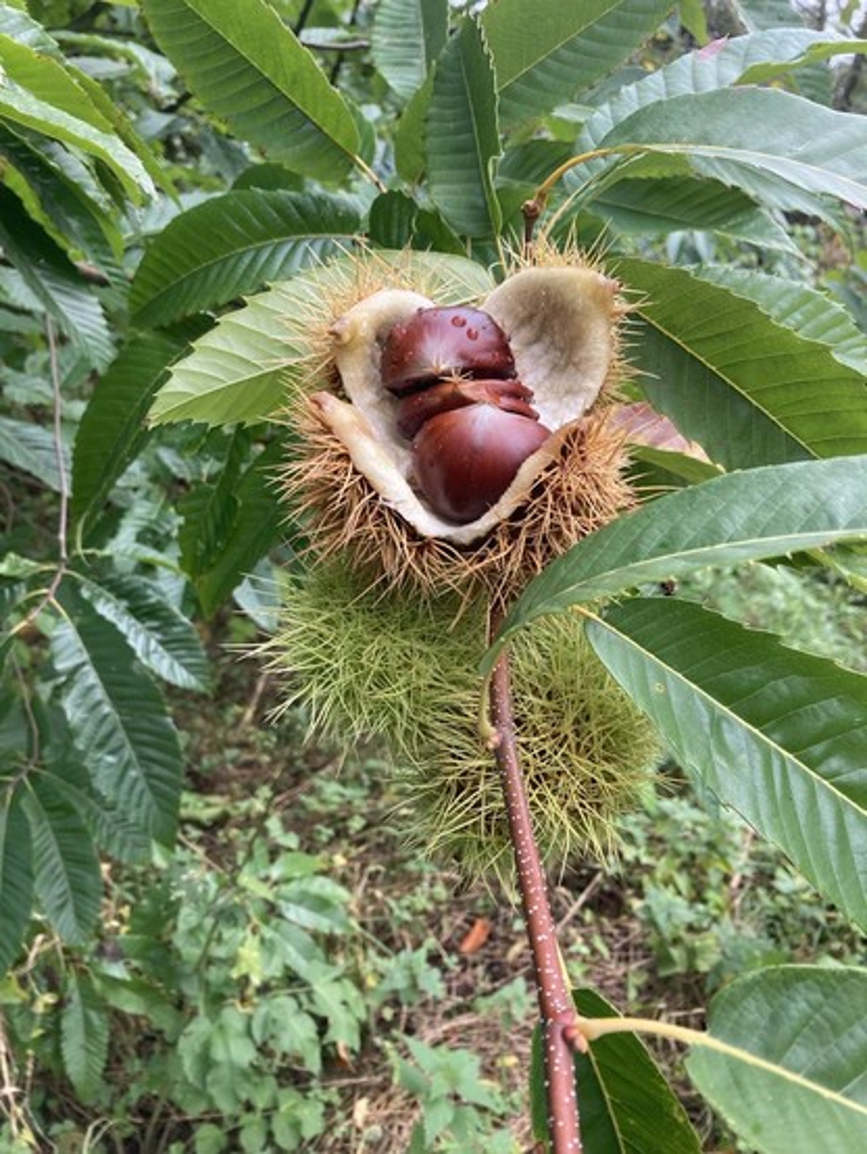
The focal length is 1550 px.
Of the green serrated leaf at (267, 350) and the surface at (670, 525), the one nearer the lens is the surface at (670, 525).
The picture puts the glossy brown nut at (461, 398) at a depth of 350 millimetres.
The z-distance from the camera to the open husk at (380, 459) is 345 millimetres.
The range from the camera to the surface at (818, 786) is 305 millimetres.
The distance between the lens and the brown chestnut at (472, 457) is 338 millimetres.
